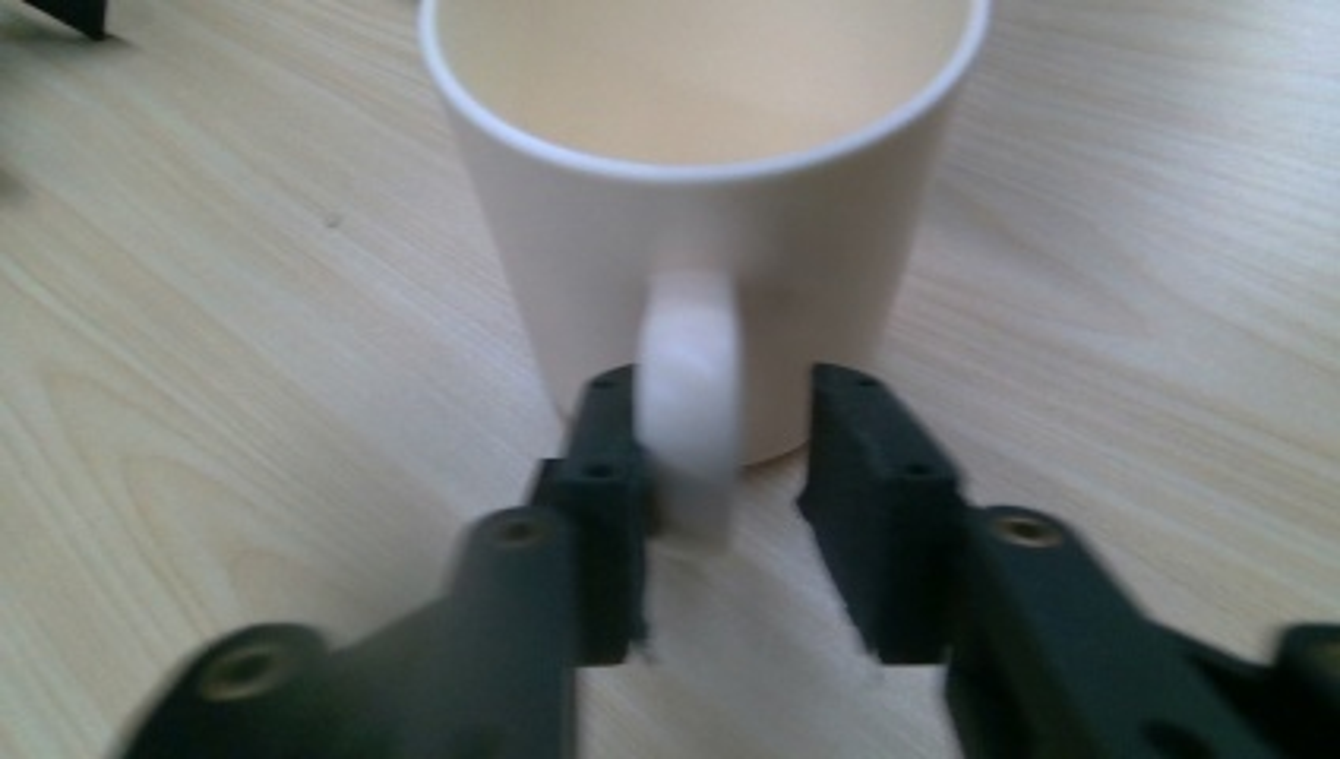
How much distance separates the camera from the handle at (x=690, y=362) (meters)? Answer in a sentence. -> The depth of the handle at (x=690, y=362) is 0.077 m.
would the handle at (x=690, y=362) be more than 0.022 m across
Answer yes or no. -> no
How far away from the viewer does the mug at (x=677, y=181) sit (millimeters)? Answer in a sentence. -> In this image, the depth of the mug at (x=677, y=181) is roughly 77 mm.
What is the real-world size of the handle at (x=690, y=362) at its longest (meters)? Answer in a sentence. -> Physically, the handle at (x=690, y=362) is about 0.036 m in length.
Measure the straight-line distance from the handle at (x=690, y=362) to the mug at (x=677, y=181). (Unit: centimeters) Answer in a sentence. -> Going straight from the handle at (x=690, y=362) to the mug at (x=677, y=181) covers 2.0 cm.
